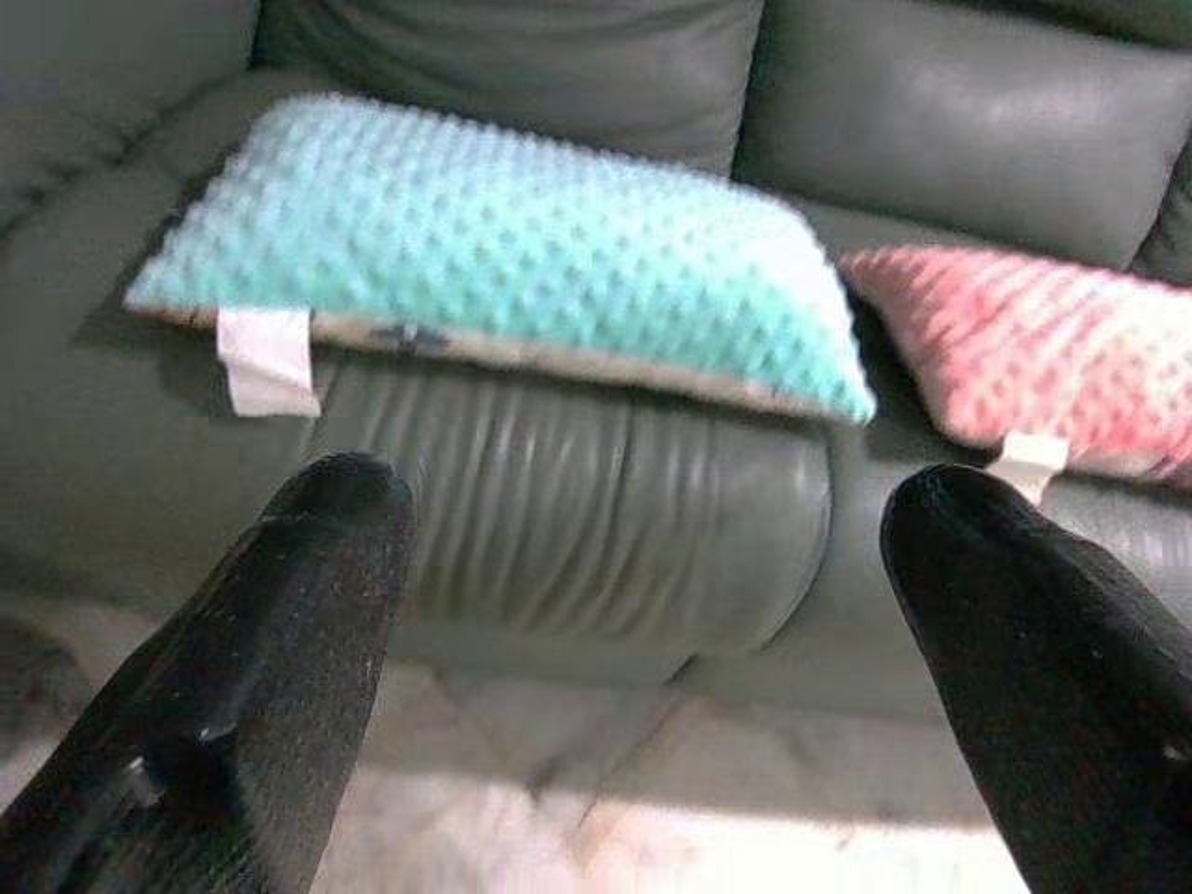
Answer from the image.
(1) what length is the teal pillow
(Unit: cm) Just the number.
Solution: 39.9
